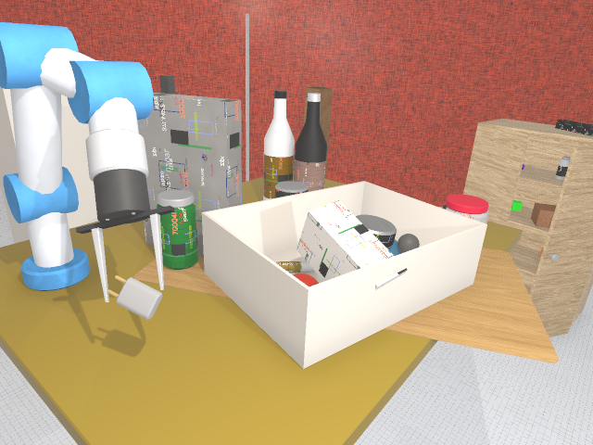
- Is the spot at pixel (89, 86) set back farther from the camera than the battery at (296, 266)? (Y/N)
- N
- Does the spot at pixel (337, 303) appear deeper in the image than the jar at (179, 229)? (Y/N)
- N
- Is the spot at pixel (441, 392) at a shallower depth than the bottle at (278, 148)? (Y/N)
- N
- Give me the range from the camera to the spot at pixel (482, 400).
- About 146.7 cm.
